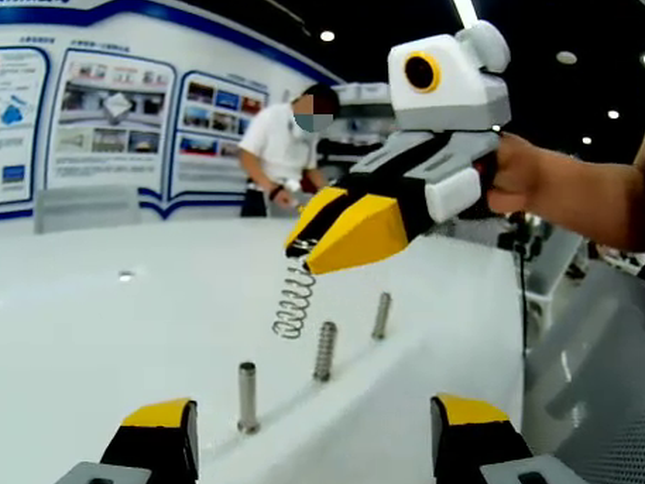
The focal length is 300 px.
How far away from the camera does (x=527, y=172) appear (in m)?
0.178

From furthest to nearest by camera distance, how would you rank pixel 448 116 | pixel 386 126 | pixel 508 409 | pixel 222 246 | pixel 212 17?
pixel 386 126 → pixel 212 17 → pixel 222 246 → pixel 508 409 → pixel 448 116

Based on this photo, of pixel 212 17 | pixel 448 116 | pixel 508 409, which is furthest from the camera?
pixel 212 17

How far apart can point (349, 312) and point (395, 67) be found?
341mm

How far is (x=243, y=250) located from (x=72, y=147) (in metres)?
1.790

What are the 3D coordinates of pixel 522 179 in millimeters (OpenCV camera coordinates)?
(147, -48, 180)

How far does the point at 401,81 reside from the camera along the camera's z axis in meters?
0.176

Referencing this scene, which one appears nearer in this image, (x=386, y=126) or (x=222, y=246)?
(x=222, y=246)

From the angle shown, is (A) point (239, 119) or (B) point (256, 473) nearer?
(B) point (256, 473)

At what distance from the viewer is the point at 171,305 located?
0.367 meters

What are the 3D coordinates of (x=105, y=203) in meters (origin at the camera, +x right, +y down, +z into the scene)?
(-0.782, -0.153, 0.871)

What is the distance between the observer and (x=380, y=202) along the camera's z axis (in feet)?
0.444

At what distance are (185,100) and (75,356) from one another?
2.445 metres

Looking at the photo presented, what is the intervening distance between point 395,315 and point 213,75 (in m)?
2.611

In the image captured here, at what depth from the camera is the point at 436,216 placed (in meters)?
0.141

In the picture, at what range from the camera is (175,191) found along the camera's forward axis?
88.24 inches

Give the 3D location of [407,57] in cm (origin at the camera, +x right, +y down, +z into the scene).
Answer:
(5.5, -11.8, 15.9)

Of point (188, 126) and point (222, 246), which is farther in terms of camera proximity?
point (188, 126)

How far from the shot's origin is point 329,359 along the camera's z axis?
0.257 m

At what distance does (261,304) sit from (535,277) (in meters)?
1.214

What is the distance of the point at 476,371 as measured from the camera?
28.7cm

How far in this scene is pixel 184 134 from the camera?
2174 mm

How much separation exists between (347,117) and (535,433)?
3163 mm
